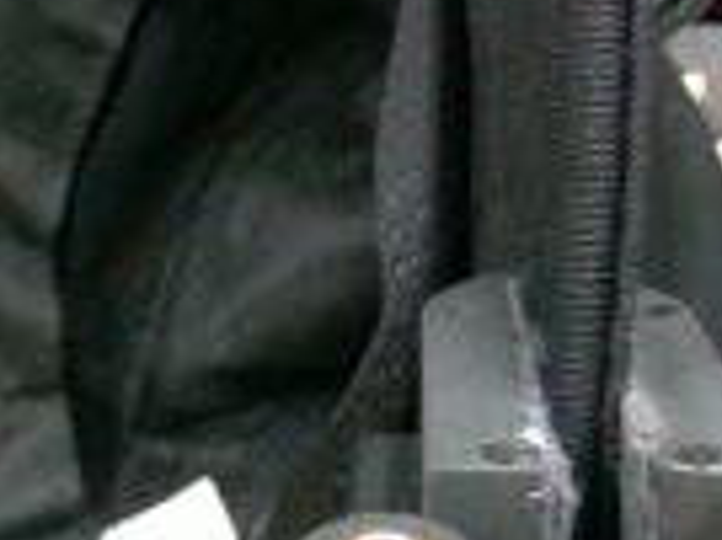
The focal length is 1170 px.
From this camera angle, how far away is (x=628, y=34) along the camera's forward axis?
8.7cm

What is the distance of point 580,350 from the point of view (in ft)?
0.289

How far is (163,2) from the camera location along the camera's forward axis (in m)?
0.196

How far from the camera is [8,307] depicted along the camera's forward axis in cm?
19.3

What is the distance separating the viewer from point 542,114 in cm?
9.5

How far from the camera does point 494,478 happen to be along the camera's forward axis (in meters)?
0.076

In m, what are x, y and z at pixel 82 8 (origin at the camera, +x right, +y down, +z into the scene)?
(-0.043, -0.041, 0.187)

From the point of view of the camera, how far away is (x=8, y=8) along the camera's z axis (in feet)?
0.592

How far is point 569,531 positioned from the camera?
78mm

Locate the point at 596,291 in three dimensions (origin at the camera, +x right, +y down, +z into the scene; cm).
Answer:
(1.8, 0.2, 8.8)

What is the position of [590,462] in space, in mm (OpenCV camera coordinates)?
(18, 15, 87)

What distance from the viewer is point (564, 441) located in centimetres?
8.7
